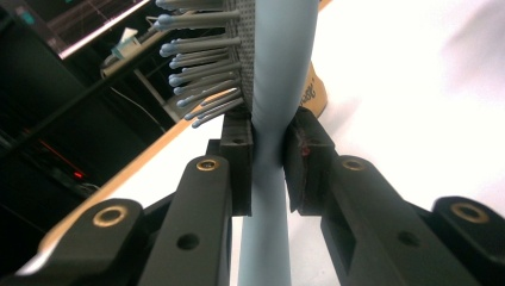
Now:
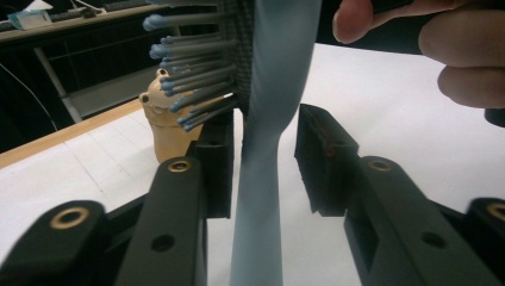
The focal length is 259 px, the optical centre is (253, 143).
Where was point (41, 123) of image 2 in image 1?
[153, 130]
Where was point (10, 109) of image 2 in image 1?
[131, 125]
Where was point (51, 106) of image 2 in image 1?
[157, 115]
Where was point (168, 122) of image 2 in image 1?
hidden
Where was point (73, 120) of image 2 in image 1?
[175, 123]
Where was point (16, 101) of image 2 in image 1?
[133, 118]
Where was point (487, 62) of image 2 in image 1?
out of view
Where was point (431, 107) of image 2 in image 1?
out of view
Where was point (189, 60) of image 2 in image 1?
moved
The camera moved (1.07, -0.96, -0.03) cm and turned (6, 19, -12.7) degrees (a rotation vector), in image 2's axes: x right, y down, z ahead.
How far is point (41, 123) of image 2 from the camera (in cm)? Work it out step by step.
Same point in image 1: (153, 130)
Lens distortion: small
Without the rotation = (153, 130) rotated by (-6, -19, 12.7) degrees = (40, 120)
Disparity in y = 120 − 123 = -3 px, too small to triangulate
Estimated depth ≈ 135.4 cm
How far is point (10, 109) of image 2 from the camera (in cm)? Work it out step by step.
Same point in image 1: (131, 125)
Lens distortion: small
Without the rotation = (131, 125) rotated by (-6, -19, 12.7) degrees = (10, 107)
Disparity in y = 107 − 109 = -2 px, too small to triangulate
Estimated depth ≈ 125.8 cm
